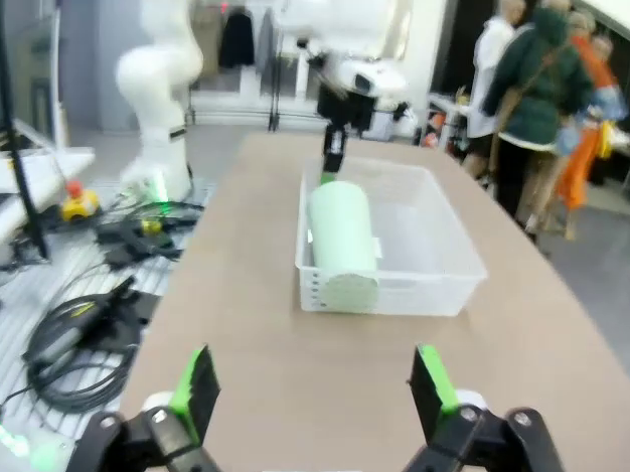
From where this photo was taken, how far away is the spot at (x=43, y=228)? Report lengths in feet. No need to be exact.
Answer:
2
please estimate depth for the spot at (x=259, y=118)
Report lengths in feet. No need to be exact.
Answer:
13
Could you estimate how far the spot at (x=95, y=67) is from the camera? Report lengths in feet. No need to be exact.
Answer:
11
